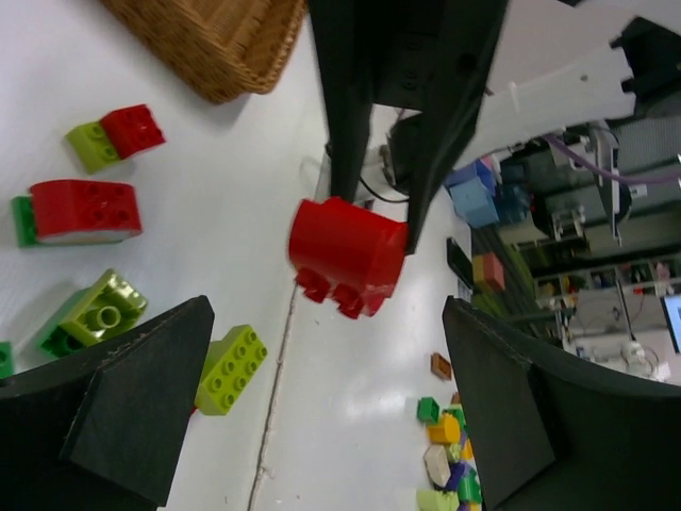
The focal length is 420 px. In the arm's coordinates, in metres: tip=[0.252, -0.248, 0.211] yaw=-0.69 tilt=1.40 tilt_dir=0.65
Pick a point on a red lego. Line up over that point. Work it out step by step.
Red lego: at (131, 128)
Going straight down, the gripper lands at: (325, 307)
Error right in the image ≈ -0.014 m
Error up in the image ≈ 0.163 m
Image right, in the arm's axes = (cos(yaw), sin(yaw)) = (cos(-0.69), sin(-0.69)) = (0.771, -0.637)
Image up, in the arm's axes = (-sin(yaw), cos(yaw)) = (0.637, 0.771)
Move = error right × image right + error up × image up = -0.014 × (0.771, -0.637) + 0.163 × (0.637, 0.771) = (0.093, 0.135) m
Target = tip + move = (0.252, -0.248) + (0.093, 0.135) = (0.345, -0.113) m
Distance to move = √(0.093² + 0.135²) = 0.164 m
Already lined up (within 0.02 m)? 0.164 ≥ 0.02, so no
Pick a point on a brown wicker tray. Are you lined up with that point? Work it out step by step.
Brown wicker tray: at (247, 42)
Going straight down, the gripper lands at: (325, 307)
Error right in the image ≈ 0.094 m, ignoring height (the point only appears left of the landing spot because of the viewpoint)
Error up in the image ≈ 0.379 m
Image right, in the arm's axes = (cos(yaw), sin(yaw)) = (cos(-0.69), sin(-0.69)) = (0.771, -0.637)
Image up, in the arm's axes = (-sin(yaw), cos(yaw)) = (0.637, 0.771)
Move = error right × image right + error up × image up = 0.094 × (0.771, -0.637) + 0.379 × (0.637, 0.771) = (0.314, 0.232) m
Target = tip + move = (0.252, -0.248) + (0.314, 0.232) = (0.566, -0.016) m
Distance to move = √(0.314² + 0.232²) = 0.390 m
Lined up (within 0.02 m)? 0.390 ≥ 0.02, so no
